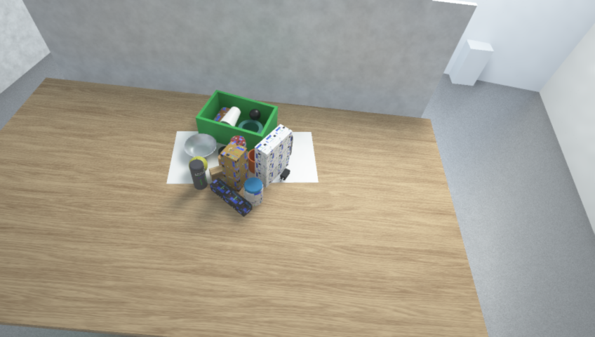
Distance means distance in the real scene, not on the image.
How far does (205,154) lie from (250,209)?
1.141ft

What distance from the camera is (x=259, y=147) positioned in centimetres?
123.8

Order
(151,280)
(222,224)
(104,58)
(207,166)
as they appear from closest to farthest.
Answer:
(151,280) → (222,224) → (207,166) → (104,58)

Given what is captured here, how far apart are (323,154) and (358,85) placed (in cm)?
47.4

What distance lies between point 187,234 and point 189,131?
20.55 inches

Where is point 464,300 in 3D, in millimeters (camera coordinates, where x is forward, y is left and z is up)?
(1167, -573, -453)

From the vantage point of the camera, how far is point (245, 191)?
4.162ft

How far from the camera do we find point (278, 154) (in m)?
1.315

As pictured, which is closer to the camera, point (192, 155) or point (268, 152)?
point (268, 152)

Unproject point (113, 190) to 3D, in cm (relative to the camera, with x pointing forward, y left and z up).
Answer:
(131.6, 71.5, -8.6)

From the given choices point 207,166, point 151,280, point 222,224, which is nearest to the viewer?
point 151,280

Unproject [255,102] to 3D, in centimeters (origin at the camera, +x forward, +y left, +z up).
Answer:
(152.5, 18.8, 29.5)

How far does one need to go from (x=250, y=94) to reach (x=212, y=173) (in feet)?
2.163

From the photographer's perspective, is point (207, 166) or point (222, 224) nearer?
point (222, 224)

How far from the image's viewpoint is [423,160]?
5.109 feet

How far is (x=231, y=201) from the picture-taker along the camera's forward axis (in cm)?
128.6

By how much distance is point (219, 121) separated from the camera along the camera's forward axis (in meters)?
1.487

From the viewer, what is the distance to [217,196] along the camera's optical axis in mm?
1341

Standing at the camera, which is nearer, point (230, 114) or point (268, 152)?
point (268, 152)

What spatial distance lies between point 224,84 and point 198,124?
43.2cm

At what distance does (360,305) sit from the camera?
44.28 inches

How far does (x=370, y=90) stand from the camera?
1778 millimetres

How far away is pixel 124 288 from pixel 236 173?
1.716 ft
